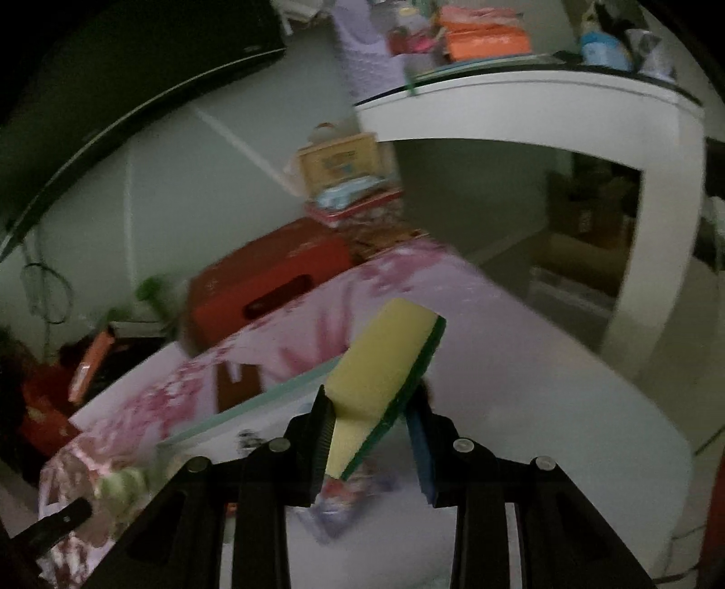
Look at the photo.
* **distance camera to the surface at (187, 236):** 59.8 cm
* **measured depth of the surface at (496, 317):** 31.5 cm
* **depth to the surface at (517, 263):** 113.3 cm
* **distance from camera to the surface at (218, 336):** 48.7 cm
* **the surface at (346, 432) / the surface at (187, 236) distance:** 72.1 cm
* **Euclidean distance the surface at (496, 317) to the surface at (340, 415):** 27.0 cm
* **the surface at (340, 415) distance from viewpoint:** 10.9 cm
